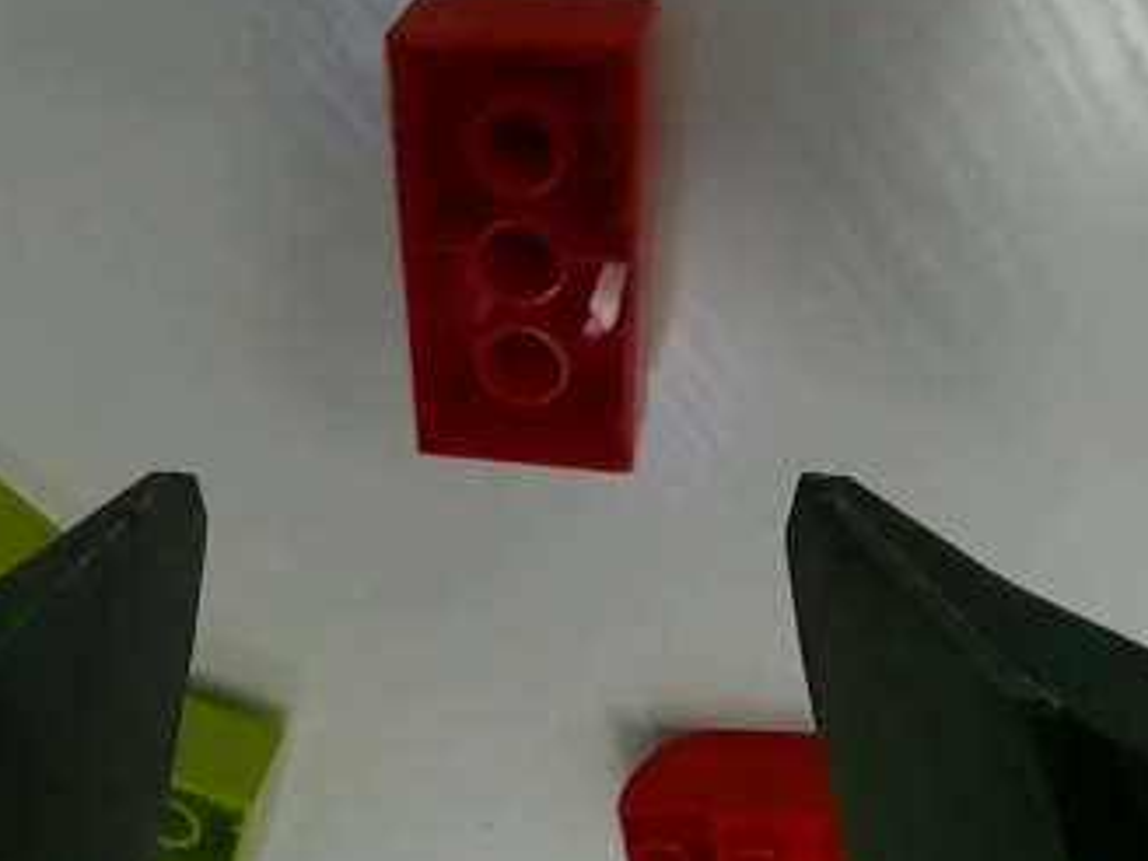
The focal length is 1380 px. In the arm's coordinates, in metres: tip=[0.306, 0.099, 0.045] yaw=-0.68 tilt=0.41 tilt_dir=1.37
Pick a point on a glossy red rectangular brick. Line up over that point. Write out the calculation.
Glossy red rectangular brick: at (519, 89)
Where the gripper would land: (554, 323)
Offset right in the image ≈ -0.004 m
Offset up in the image ≈ 0.033 m
Image right, in the arm's axes = (cos(yaw), sin(yaw)) = (cos(-0.68), sin(-0.68)) = (0.778, -0.629)
Image up, in the arm's axes = (-sin(yaw), cos(yaw)) = (0.629, 0.778)
Move = offset right × image right + offset up × image up = -0.004 × (0.778, -0.629) + 0.033 × (0.629, 0.778) = (0.018, 0.028) m
Goal = tip + move = (0.306, 0.099) + (0.018, 0.028) = (0.324, 0.127) m
Length of the move = √(0.018² + 0.028²) = 0.033 m
Already lined up (within 0.02 m)? 0.033 ≥ 0.02, so no
